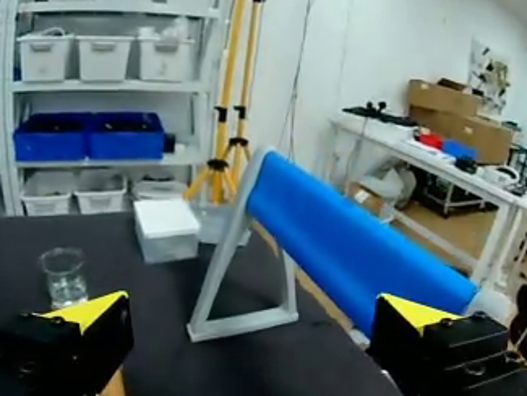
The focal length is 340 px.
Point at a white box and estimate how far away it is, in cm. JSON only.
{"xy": [167, 224], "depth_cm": 59.8}
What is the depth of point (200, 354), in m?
0.407
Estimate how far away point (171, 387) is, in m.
0.348
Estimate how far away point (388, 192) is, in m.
2.687
